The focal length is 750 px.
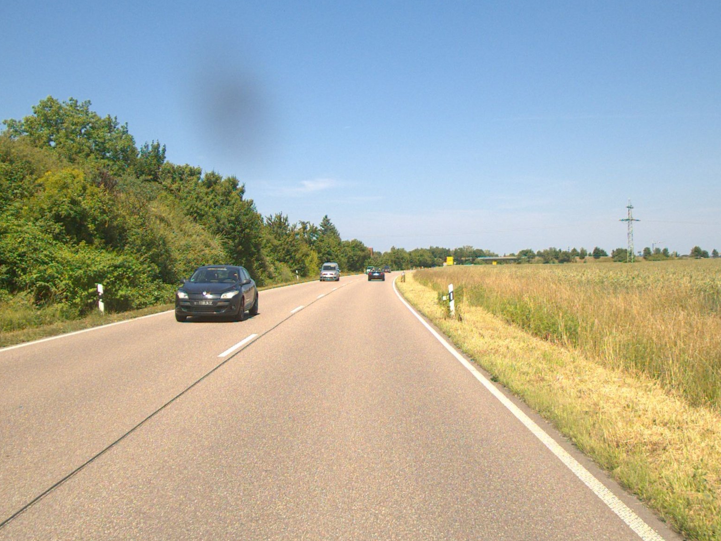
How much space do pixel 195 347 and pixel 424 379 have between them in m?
5.32

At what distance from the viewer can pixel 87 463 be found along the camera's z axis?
5958 millimetres

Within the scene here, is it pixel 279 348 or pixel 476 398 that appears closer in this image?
pixel 476 398

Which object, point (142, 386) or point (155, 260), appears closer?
point (142, 386)

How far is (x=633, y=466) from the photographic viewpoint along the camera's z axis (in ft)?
18.4

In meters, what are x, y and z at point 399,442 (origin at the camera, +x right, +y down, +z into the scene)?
(0.34, 1.43, 6.60)

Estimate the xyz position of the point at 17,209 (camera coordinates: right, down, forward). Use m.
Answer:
(-12.35, -2.07, 27.28)

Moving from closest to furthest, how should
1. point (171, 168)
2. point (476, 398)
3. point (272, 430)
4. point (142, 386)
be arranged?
point (272, 430) < point (476, 398) < point (142, 386) < point (171, 168)

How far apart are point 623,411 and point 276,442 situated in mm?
3539

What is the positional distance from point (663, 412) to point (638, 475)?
2.74 m

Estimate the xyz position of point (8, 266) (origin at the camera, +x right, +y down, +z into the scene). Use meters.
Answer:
(-10.84, -0.12, 23.37)

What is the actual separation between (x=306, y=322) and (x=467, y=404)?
1210cm

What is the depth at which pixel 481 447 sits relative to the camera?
20.9 ft

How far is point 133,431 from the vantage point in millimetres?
6972

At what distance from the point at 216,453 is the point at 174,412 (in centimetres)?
176

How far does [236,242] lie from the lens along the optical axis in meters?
53.7

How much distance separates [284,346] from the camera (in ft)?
46.4

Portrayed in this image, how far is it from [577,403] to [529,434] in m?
1.28

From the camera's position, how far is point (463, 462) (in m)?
5.83

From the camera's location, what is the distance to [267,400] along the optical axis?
8.64 metres

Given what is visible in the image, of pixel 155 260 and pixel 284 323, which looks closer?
pixel 284 323

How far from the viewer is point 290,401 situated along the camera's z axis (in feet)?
28.0

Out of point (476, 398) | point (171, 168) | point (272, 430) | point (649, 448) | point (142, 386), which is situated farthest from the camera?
point (171, 168)
